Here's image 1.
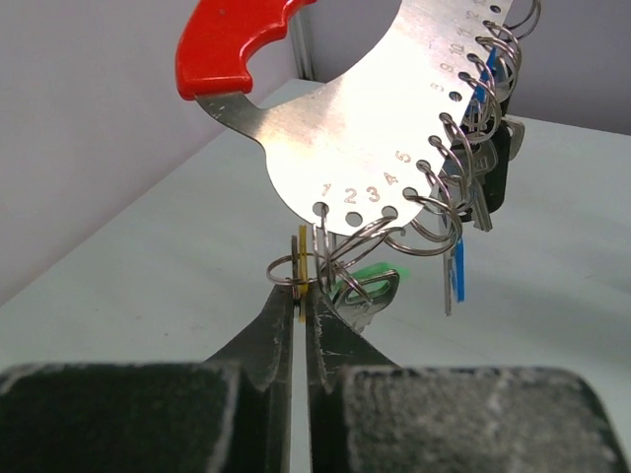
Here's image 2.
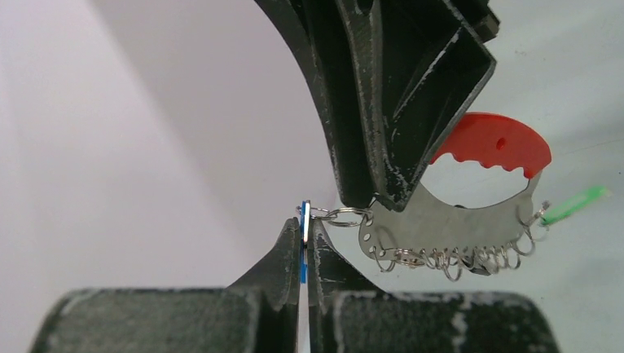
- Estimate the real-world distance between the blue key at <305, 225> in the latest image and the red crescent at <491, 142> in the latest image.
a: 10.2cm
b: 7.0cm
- a: 10.2cm
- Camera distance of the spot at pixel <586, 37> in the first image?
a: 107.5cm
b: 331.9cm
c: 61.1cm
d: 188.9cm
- c: 61.1cm
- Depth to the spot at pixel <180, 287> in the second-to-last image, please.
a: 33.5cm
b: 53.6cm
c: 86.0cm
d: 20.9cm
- b: 53.6cm
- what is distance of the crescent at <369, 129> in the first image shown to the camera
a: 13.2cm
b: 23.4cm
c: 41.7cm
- a: 13.2cm
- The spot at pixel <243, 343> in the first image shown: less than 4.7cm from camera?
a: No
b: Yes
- a: No
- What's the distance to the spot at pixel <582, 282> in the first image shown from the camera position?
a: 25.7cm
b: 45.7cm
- b: 45.7cm
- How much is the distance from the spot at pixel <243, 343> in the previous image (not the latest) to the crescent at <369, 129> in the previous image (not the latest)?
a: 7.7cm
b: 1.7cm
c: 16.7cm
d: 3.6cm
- a: 7.7cm
